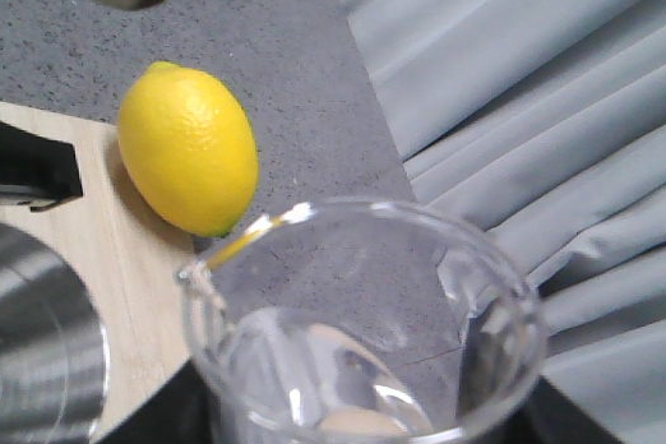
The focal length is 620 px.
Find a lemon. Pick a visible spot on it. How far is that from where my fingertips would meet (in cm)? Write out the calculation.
Where the fingertips would meet: at (364, 377), depth: about 11.7 cm
Lemon: at (186, 144), depth: about 28.4 cm
Ahead = object depth - fingertip depth = 28.4 - 11.7 = 16.7 cm
Right of the fingertips: about -7.9 cm
Down from the fingertips: about -6.0 cm
Total distance = sqrt(ahead^2 + right^2 + down^2) = sqrt(16.7^2 + (-7.9)^2 + (-6.0)^2) = 19.4 cm
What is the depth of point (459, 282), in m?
0.103
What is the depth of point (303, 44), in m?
0.599
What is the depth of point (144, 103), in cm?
28.7
